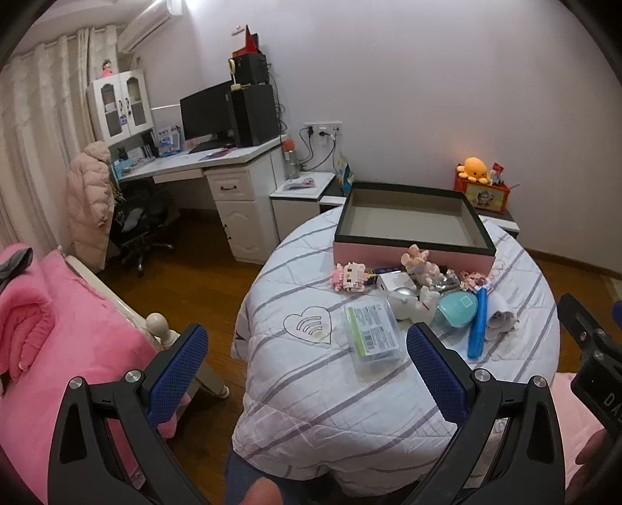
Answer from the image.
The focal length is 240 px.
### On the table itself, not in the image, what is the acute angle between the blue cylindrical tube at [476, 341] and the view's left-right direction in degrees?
~65 deg.

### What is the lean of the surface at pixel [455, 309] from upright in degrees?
~84 deg.

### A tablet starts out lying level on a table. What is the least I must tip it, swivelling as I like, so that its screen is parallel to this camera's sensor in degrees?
~52 deg.

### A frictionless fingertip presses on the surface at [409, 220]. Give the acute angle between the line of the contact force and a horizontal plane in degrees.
~89 deg.

